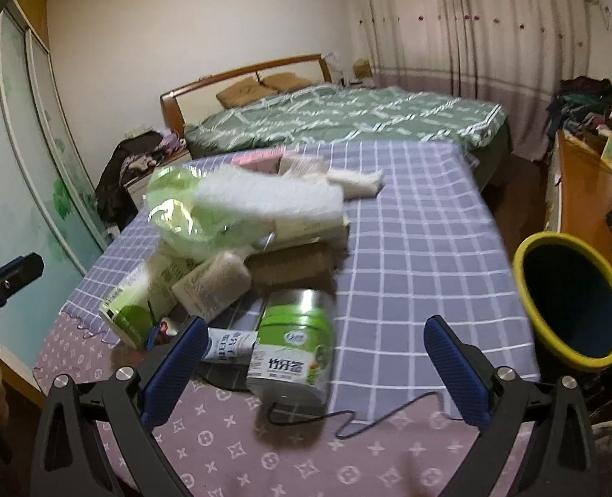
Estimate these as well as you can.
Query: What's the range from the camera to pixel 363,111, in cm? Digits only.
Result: 144.6
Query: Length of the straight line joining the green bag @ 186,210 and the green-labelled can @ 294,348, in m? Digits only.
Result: 0.164
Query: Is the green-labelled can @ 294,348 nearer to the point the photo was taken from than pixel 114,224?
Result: Yes
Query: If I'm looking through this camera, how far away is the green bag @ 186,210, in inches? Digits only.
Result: 8.9
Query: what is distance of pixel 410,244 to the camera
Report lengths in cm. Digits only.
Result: 25.8
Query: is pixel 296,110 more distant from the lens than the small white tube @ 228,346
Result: Yes
